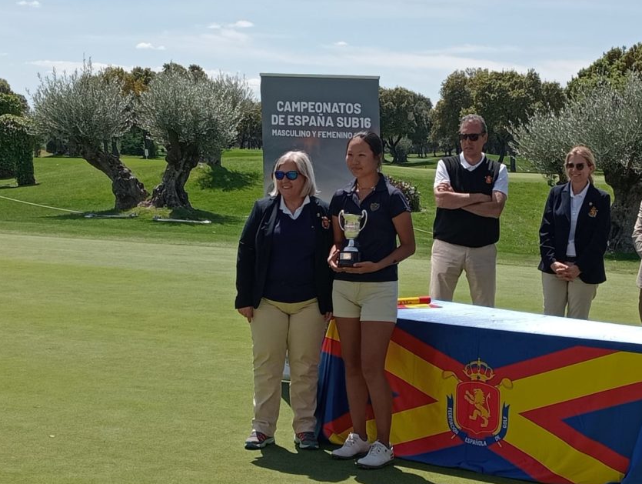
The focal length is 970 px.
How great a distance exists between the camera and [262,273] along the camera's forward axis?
6.82 metres

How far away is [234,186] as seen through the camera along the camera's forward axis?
149ft

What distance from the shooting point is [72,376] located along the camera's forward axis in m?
8.83

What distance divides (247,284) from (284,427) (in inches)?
52.4

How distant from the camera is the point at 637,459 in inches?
223

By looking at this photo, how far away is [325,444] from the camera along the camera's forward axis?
279 inches

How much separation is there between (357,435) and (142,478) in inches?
60.6

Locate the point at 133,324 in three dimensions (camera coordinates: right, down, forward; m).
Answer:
(-2.30, 1.01, 11.87)

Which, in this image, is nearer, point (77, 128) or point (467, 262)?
point (467, 262)

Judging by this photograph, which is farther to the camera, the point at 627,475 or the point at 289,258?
the point at 289,258

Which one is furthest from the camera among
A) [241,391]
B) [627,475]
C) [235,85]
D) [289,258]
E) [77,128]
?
[235,85]

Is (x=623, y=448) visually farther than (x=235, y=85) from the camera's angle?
No

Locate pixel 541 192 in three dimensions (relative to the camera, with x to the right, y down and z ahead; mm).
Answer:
(9640, -2150, 42217)

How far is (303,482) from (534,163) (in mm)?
28327

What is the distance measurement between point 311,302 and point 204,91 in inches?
1319

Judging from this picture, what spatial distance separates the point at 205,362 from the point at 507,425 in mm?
4242

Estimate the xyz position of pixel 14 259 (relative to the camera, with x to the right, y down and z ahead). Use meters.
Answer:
(-5.91, 0.34, 18.75)

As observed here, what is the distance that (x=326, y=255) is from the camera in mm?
6793

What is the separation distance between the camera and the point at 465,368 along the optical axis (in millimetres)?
6408

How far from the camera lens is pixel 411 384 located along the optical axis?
6.72 metres

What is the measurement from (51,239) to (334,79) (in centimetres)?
1691

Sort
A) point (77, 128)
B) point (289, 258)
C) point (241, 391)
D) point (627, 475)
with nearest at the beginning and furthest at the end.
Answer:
point (627, 475)
point (289, 258)
point (241, 391)
point (77, 128)

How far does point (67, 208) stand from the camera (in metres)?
41.3
